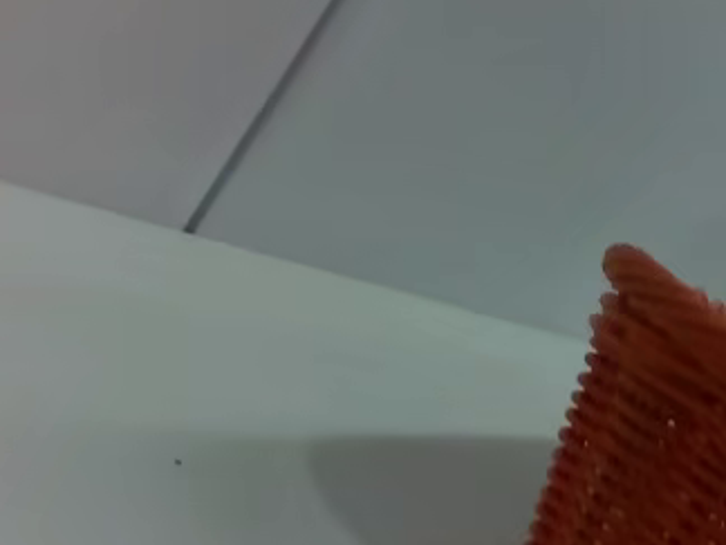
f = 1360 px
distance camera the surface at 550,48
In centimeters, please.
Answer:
Around 50.5 cm.
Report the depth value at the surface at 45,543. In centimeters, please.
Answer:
Estimated at 25.5 cm.
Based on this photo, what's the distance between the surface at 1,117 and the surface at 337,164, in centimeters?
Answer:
Best guess: 12.8 cm.
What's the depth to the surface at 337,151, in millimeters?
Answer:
It's about 475 mm away.
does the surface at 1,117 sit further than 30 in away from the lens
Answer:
No.
